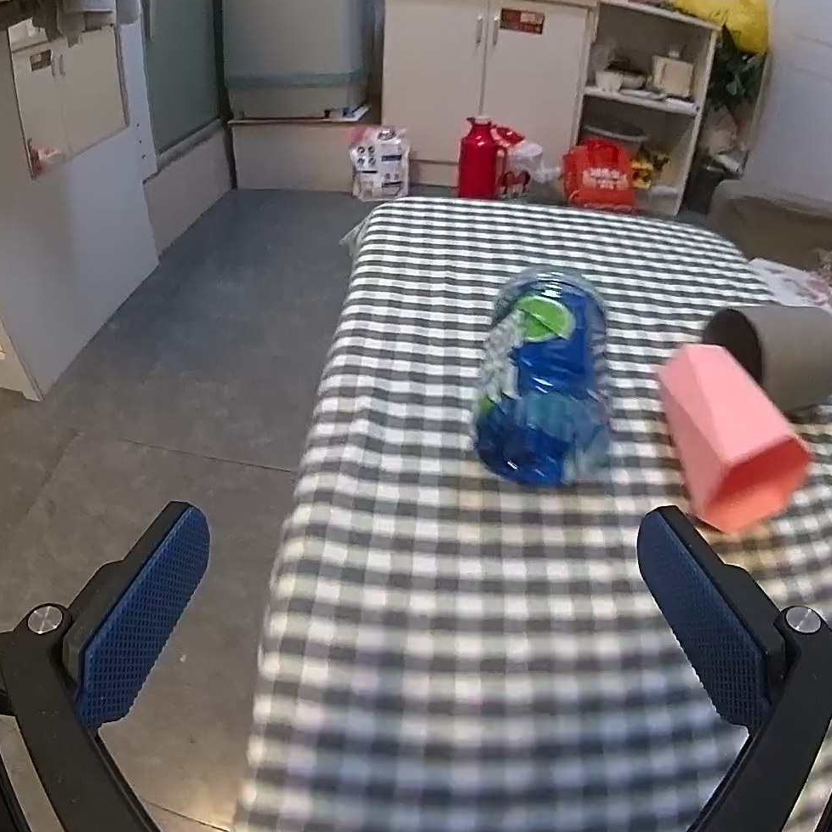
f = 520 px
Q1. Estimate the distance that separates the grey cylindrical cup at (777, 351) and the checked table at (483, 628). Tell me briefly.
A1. Straight line: 22.0cm.

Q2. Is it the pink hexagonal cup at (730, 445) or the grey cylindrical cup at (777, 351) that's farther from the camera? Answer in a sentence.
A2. The grey cylindrical cup is further.

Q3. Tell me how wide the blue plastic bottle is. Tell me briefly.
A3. Maybe 5.8cm.

